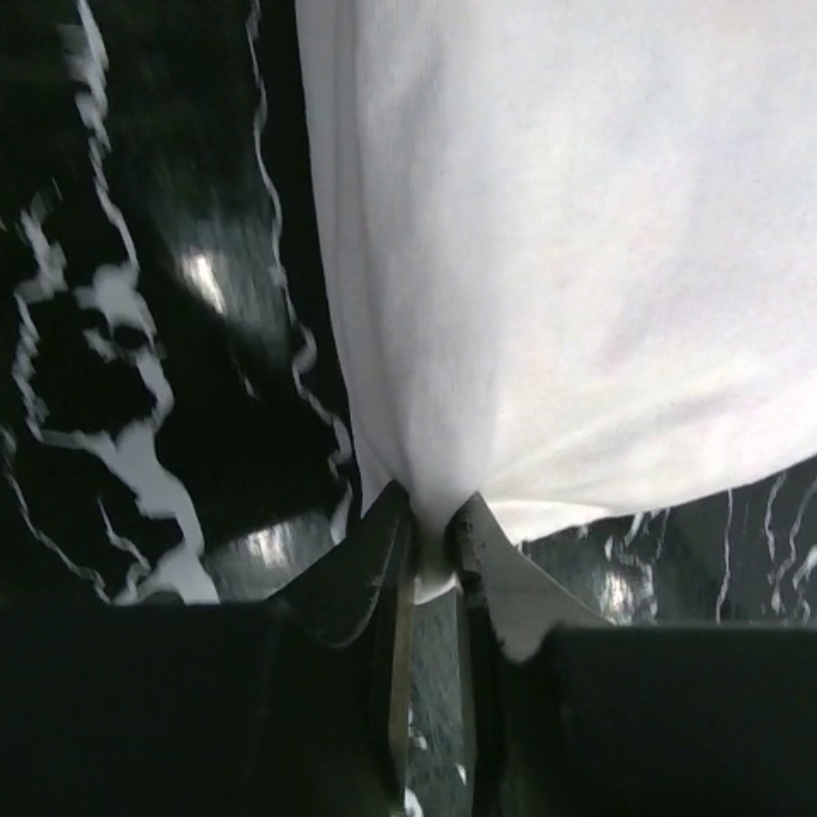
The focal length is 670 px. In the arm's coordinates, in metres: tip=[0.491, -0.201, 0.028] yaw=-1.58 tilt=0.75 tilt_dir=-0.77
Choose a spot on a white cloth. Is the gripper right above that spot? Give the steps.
White cloth: pixel (640, 237)
Going straight down, the gripper lands at: (436, 500)
Offset right in the picture: about 0.058 m
Offset up in the picture: about 0.056 m
Picture right, in the arm's axes = (cos(yaw), sin(yaw)) = (cos(-1.58), sin(-1.58)) = (-0.009, -1.000)
Picture up, in the arm's axes = (-sin(yaw), cos(yaw)) = (1.000, -0.009)
Move = offset right * picture right + offset up * picture up = 0.058 * (-0.009, -1.000) + 0.056 * (1.000, -0.009) = (0.055, -0.059) m
New position = tip + move = (0.491, -0.201) + (0.055, -0.059) = (0.546, -0.260) m
Distance to move = sqrt(0.055^2 + (-0.059)^2) = 0.081 m
Lined up (within 0.02 m)? 0.081 >= 0.02, so no
